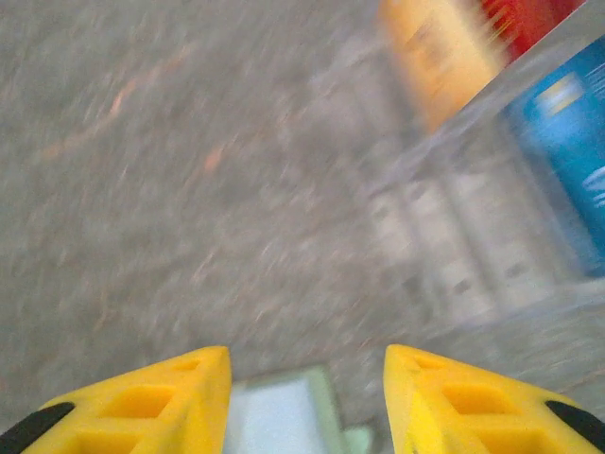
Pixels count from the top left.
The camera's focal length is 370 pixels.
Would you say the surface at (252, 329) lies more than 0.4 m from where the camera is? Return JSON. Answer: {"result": false}
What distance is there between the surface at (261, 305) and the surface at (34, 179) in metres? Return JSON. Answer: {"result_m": 0.248}
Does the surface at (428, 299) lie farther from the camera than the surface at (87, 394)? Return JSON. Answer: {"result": true}
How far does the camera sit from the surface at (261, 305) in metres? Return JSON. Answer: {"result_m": 0.266}
